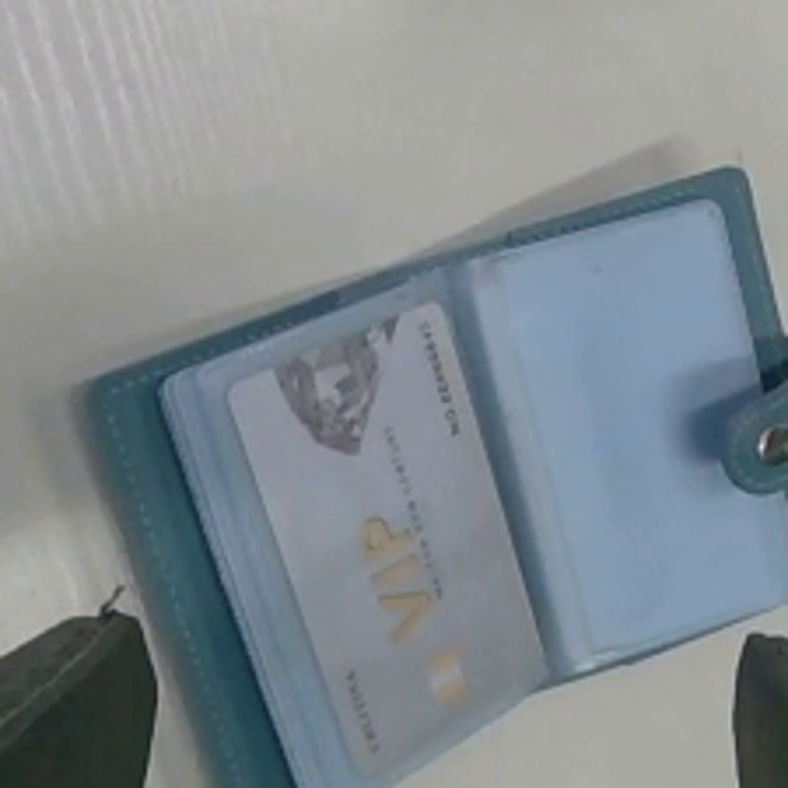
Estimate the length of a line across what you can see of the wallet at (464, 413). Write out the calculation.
Actual size ≈ 10.0 cm
Opposite edges: (408, 267), (567, 682)
Size in pixels = √((567 − 408)² + (682 − 267)²) = 444 px
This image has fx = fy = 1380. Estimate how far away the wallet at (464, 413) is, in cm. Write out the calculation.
Distance from the camera = focal length × actual size / size in pixels = 1380 × 10.0 / 444 = 31.1 cm
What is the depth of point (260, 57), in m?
0.27
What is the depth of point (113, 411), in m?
0.25
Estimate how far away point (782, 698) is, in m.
0.12
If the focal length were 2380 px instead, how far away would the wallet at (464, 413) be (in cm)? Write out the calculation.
Distance from the camera = focal length × actual size / size in pixels = 2380 × 10.0 / 444 = 53.6 cm
